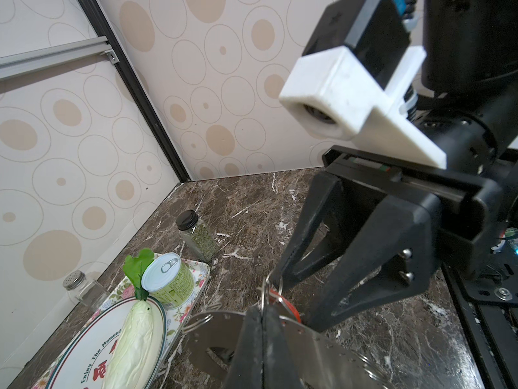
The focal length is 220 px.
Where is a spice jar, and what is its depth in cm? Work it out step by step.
Location: (206, 252)
Edges: (183, 212), (210, 259)
Size in pixels = sqrt((210 - 183)^2 + (259 - 212)^2) = 54 px
Actual size: about 11.3 cm
Distance = focal length * actual size / size in pixels = 220 * 11.3 / 54 = 46.0 cm
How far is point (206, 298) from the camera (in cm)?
40.1
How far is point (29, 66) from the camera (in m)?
0.448
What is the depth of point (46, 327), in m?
0.464
